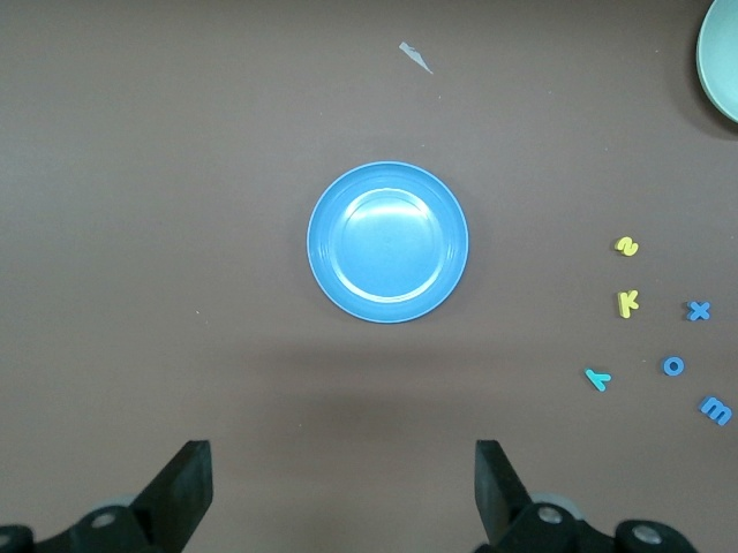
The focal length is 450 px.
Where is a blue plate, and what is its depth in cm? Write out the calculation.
Location: (388, 235)
Opposite edges: (387, 161), (387, 322)
Span in pixels = 322 − 161 = 161 px
True span ≈ 19.7 cm
Distance = focal length × true span ÷ span in pixels = 450 × 19.7 ÷ 161 = 55.1 cm
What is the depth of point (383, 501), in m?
0.598
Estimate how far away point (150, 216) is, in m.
0.580
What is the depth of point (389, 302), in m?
0.564
